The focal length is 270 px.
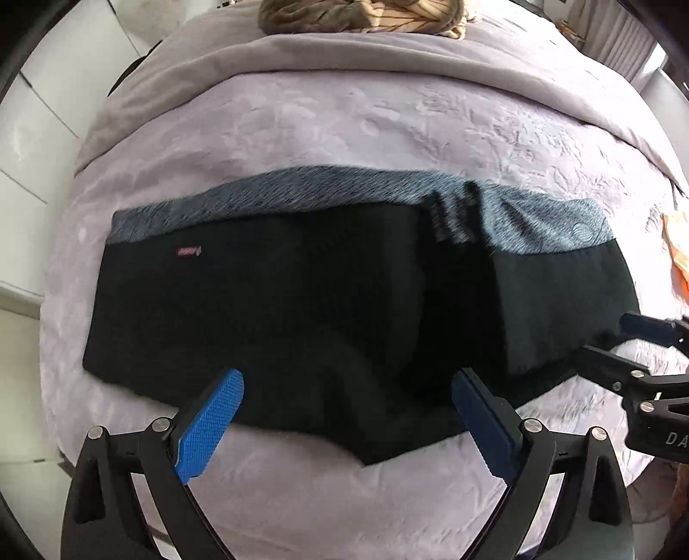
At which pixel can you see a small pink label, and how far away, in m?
[189,251], 0.200 m

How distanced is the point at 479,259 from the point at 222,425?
184 mm

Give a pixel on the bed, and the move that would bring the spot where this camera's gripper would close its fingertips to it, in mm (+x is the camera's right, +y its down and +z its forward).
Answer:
(366,125), offset (22, -211, 110)

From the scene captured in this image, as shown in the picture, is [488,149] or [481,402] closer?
[481,402]

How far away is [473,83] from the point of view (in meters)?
0.260

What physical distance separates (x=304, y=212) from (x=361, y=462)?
19.3cm

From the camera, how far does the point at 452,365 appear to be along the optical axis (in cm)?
16.8

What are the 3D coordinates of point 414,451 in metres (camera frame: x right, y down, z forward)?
(0.050, 0.114, 0.162)

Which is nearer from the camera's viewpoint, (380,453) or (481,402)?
(481,402)

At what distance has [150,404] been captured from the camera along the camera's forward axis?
18.5cm

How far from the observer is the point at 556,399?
15.4 centimetres

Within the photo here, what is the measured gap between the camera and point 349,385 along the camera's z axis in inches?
6.93

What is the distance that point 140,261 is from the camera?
20.2cm

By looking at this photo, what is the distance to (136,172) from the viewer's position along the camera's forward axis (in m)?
0.256

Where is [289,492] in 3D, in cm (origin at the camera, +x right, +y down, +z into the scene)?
(-4.3, 15.5, 16.0)

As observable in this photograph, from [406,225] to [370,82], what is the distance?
234 millimetres

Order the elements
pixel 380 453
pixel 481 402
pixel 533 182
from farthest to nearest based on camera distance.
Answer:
1. pixel 533 182
2. pixel 380 453
3. pixel 481 402

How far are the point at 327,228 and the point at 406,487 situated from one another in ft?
0.667

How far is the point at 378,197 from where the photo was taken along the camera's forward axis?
18.8cm
